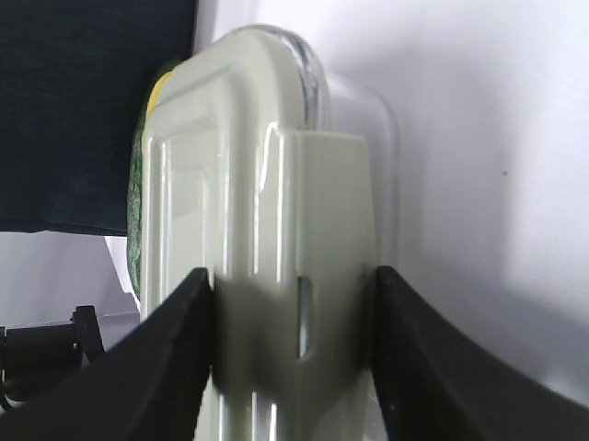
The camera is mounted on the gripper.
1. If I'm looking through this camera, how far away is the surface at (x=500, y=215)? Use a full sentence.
The range from the camera to the surface at (x=500, y=215) is 11.9 centimeters.
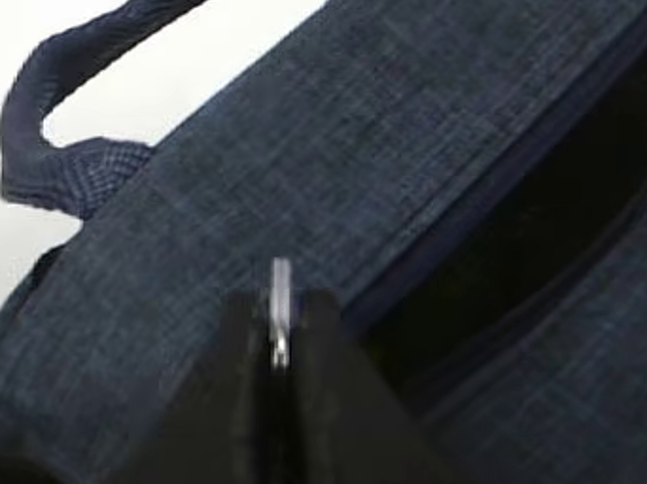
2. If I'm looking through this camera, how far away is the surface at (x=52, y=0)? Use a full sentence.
The range from the camera to the surface at (x=52, y=0) is 52.5 centimeters.
